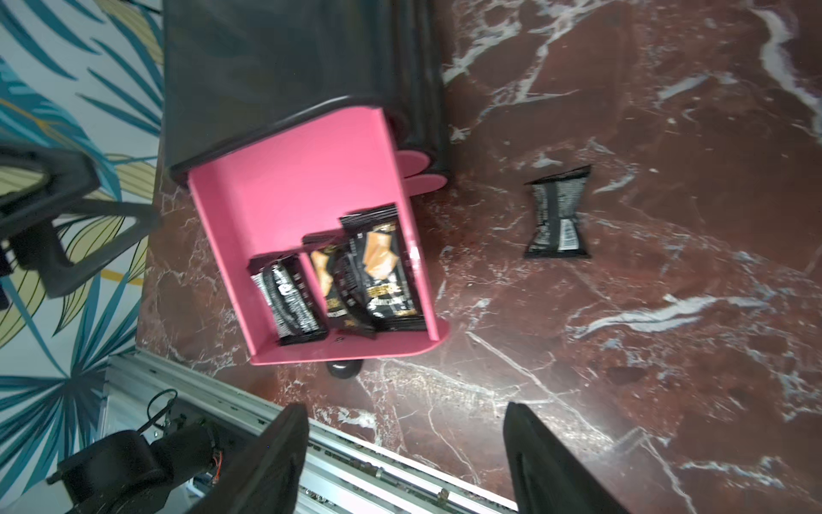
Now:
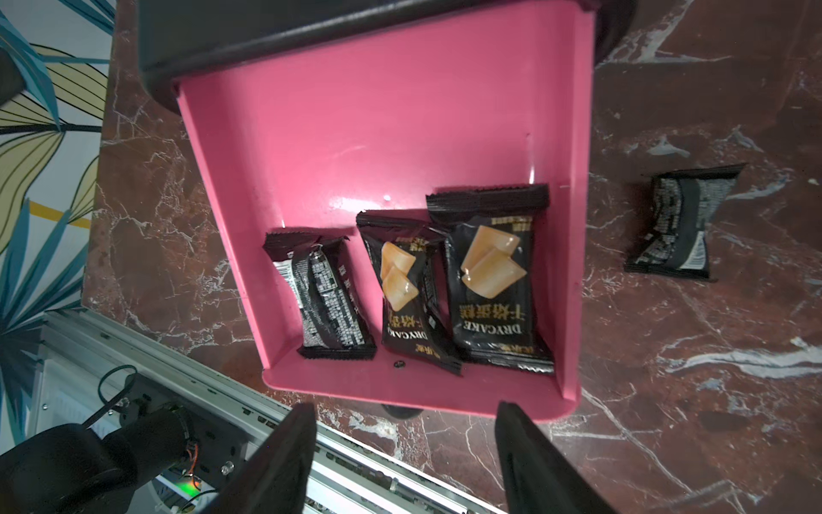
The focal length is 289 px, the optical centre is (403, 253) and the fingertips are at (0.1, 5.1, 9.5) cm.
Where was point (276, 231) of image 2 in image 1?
[256, 256]
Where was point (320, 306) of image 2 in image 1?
[283, 303]
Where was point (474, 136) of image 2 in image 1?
[361, 177]
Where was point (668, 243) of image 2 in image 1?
[543, 232]
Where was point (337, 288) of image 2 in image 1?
[293, 289]
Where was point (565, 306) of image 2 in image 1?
[415, 275]
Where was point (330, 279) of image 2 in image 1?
[287, 283]
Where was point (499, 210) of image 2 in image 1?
[380, 220]
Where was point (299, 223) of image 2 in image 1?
[270, 249]
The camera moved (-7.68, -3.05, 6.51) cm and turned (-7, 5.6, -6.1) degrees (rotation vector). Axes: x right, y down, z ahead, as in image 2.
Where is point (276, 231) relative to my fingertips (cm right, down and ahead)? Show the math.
In image 1: (256, 256)
Lens distortion: small
Without the rotation = (256, 256) rotated by (7, -5.6, 6.1) degrees = (219, 201)
Disparity in x = 219 - 276 = -57 px
Pixels from centre = 219 - 403 = -184 px
Depth = (focal length * move right - pixels from centre * move ahead) / disparity = (289 * (-7.68) - (-184) * 6.51) / (-57) = (-2219.52 - (-1197.84)) / (-57) = -1021.68 / (-57) = 17.9 cm
Right of the camera ~ -7.9 cm
Down from the camera ~ -1.2 cm
From the fingertips = (right, down, depth) - fingertips = (-7.9, -1.2, 17.9) - (0.1, 5.1, 9.5) = (-8.0, -6.3, 8.4) cm
Between the fingers? no
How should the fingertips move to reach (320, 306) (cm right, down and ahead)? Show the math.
In image 1: (283, 303)
Lens distortion: small
Without the rotation = (283, 303) rotated by (7, -5.6, 6.1) degrees = (247, 254)
Disparity in x = 247 - 320 = -73 px
Pixels from centre = 247 - 403 = -156 px
Depth = (focal length * move right - pixels from centre * move ahead) / disparity = (289 * (-7.68) - (-156) * 6.51) / (-73) = (-2219.52 - (-1015.56)) / (-73) = -1203.96 / (-73) = 16.5 cm
Right of the camera ~ -4.7 cm
Down from the camera ~ 2.8 cm
From the fingertips = (right, down, depth) - fingertips = (-4.7, 2.8, 16.5) - (0.1, 5.1, 9.5) = (-4.8, -2.3, 7.0) cm
Between the fingers? no
